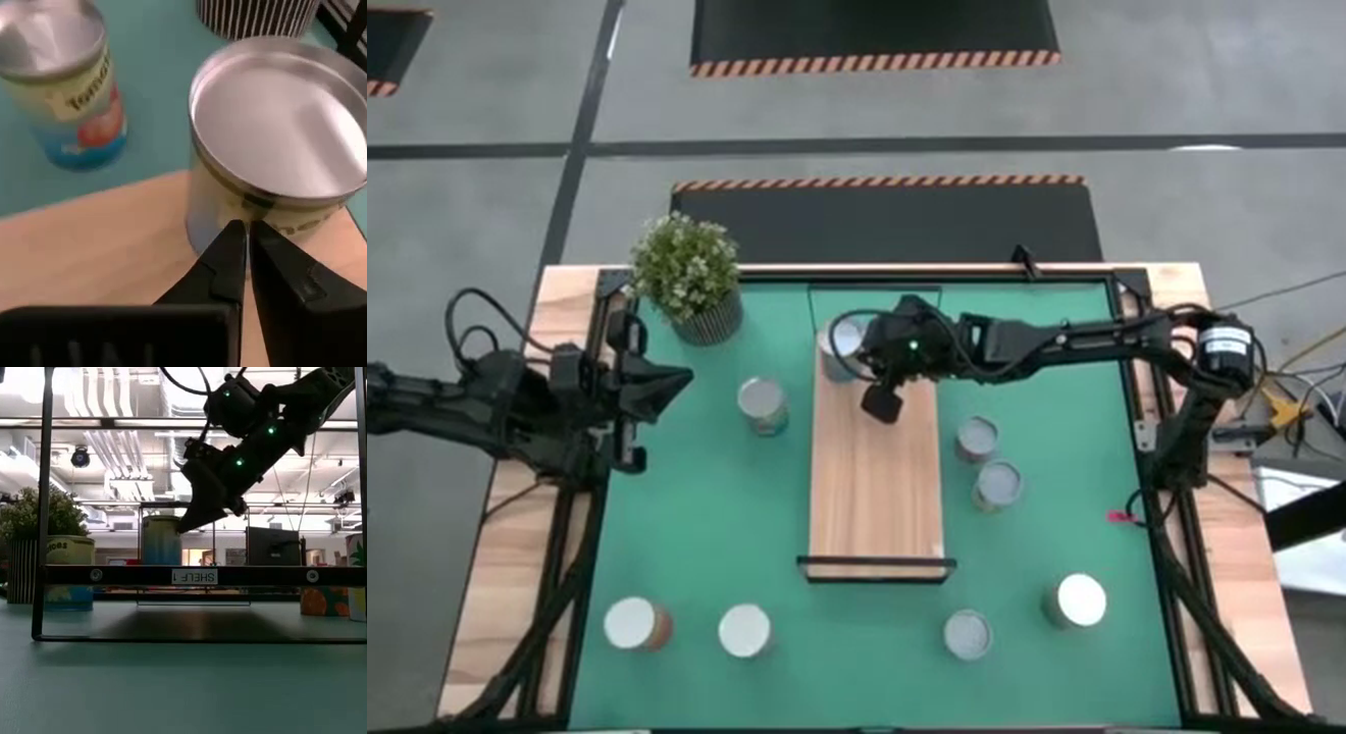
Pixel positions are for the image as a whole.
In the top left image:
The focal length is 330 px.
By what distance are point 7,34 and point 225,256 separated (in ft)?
0.575

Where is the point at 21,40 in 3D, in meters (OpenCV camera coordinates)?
(-0.083, -0.074, 0.183)

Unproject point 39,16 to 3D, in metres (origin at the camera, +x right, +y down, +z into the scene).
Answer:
(-0.077, -0.090, 0.191)

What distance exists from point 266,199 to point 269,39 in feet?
0.185

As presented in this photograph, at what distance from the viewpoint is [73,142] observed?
0.225 m

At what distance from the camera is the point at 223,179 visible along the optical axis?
0.098 metres

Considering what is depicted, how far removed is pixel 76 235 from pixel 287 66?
0.444 feet

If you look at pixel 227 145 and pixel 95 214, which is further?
pixel 95 214

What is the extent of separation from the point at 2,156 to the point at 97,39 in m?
0.126

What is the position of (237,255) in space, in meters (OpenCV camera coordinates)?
(0.013, 0.017, 0.078)

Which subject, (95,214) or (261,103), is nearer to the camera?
(261,103)

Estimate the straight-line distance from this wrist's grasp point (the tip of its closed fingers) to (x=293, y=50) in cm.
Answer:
6.6

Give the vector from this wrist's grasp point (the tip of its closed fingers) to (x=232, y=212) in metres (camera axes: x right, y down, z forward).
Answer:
(-0.008, -0.009, 0.002)

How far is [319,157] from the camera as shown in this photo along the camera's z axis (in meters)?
0.096

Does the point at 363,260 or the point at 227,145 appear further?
the point at 363,260

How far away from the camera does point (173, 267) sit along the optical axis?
6.93 inches

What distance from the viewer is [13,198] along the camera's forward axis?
0.795 feet

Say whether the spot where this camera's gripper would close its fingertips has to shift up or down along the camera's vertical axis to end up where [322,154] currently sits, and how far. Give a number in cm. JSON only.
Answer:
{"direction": "up", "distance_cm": 2.7}

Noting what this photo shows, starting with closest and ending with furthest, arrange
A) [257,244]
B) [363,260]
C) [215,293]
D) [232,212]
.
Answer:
[215,293]
[257,244]
[232,212]
[363,260]

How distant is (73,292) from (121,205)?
0.050 m

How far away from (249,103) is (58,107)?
129mm

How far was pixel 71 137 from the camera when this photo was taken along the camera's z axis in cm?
22.1

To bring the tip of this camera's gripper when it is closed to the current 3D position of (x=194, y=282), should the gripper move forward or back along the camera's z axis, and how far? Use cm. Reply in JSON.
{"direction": "back", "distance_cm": 4.0}

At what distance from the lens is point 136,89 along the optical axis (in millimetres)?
292

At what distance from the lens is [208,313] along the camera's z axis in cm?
3.6

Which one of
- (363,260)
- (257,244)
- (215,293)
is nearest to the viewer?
(215,293)

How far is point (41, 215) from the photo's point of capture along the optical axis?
18.9cm
